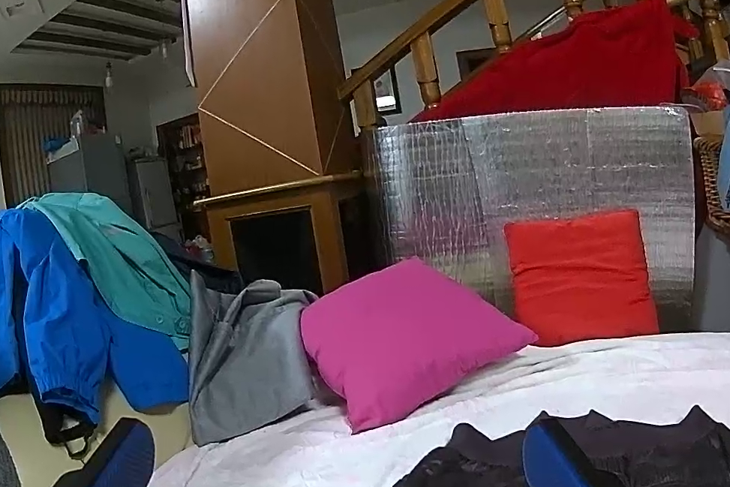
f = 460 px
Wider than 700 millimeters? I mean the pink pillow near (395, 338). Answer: no
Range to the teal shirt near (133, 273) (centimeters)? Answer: 88.0 centimeters
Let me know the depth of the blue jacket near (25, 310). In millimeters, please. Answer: 606 millimeters
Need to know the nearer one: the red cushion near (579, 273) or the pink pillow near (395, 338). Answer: the pink pillow
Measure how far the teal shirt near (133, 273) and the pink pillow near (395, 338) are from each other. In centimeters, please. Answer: 54.2 centimeters
